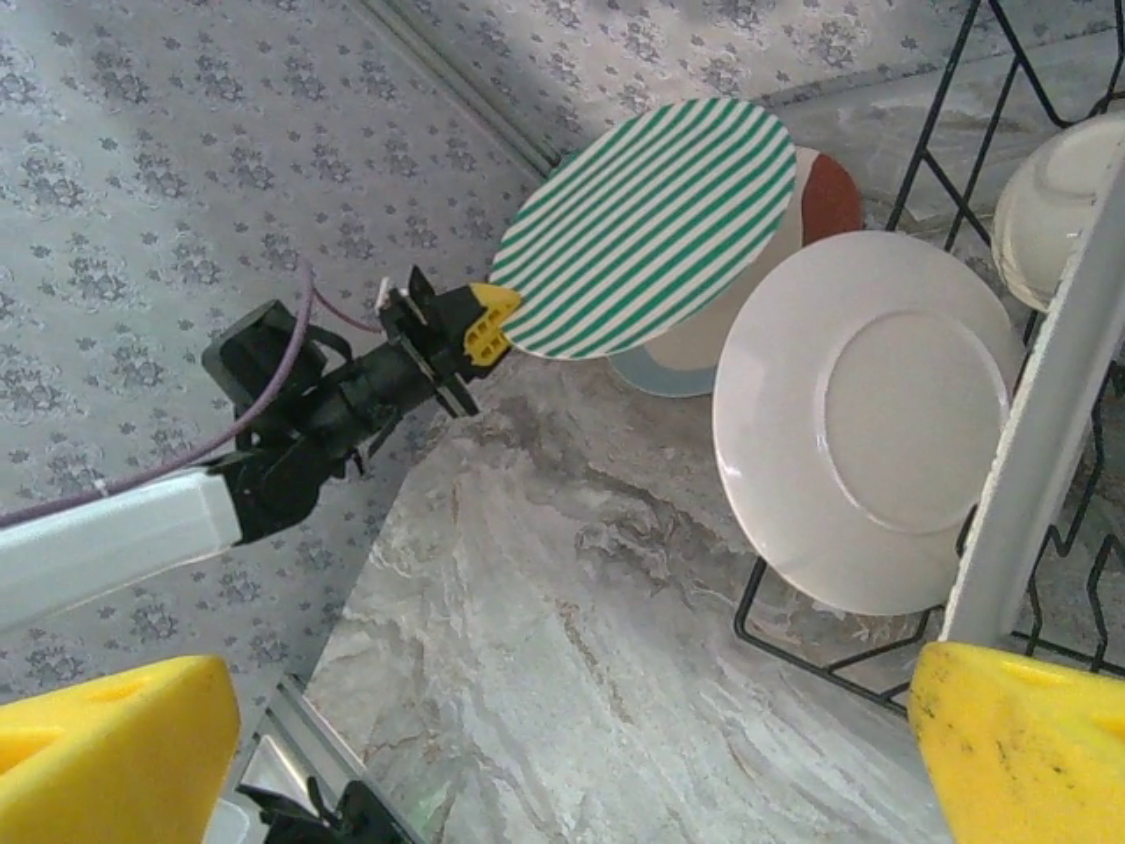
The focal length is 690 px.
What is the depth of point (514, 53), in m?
0.770
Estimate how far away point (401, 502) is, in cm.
79.4
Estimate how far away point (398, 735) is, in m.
0.632
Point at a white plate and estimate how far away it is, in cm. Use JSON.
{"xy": [865, 385], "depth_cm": 32.9}
